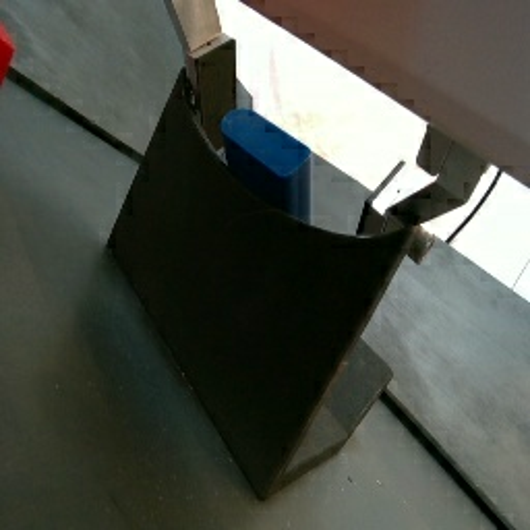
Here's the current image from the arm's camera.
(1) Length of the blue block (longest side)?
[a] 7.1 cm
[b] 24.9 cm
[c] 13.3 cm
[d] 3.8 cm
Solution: d
